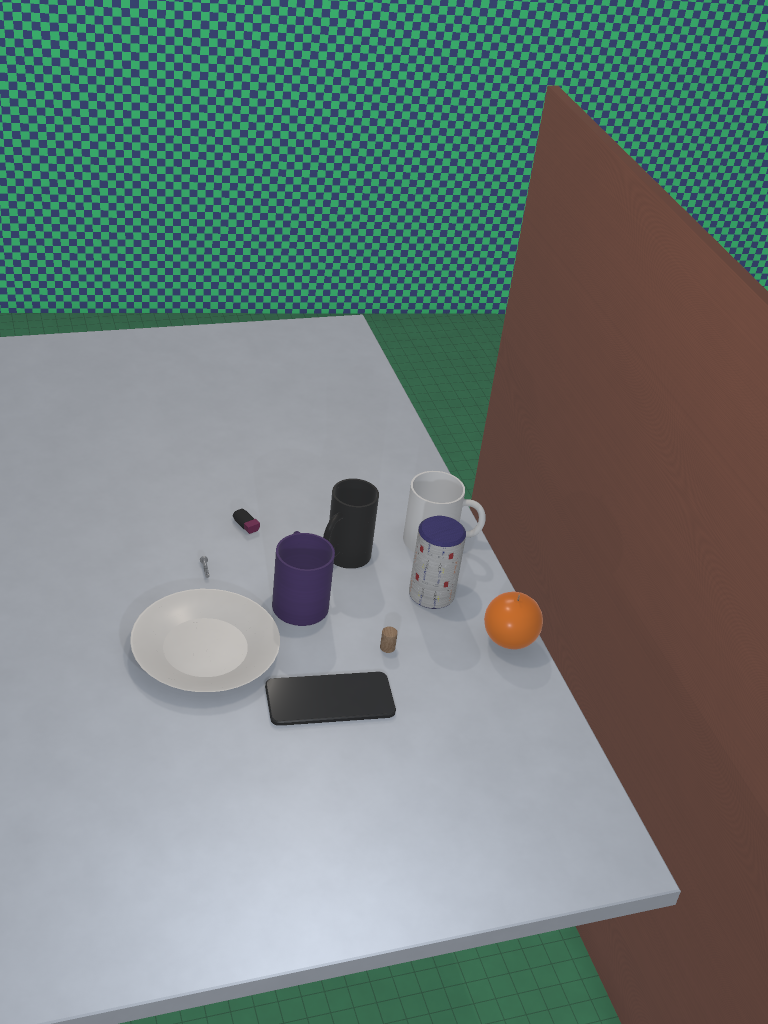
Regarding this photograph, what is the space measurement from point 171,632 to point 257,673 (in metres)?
0.144

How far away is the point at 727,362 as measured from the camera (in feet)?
6.126

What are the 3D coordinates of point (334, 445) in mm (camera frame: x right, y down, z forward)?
(-80, -108, 2151)

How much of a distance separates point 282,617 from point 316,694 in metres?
0.151

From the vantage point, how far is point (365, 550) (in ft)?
6.252

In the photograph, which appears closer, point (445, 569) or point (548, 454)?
point (445, 569)

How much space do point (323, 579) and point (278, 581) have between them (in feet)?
0.204

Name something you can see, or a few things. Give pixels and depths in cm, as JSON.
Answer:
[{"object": "cylinder", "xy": [388, 639], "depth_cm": 177.0}]

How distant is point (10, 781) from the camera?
155.3 cm

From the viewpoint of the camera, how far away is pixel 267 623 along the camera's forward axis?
5.849ft

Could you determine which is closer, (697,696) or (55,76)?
(697,696)

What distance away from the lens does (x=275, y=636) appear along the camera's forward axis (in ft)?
5.783

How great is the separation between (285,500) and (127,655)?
0.402m

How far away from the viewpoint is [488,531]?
9.227 ft

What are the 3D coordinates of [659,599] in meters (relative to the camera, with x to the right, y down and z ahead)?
(0.442, 0.141, 2.128)

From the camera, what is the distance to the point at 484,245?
4289 mm

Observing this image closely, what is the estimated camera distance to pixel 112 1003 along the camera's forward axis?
4.419 ft

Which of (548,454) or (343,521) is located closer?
(343,521)
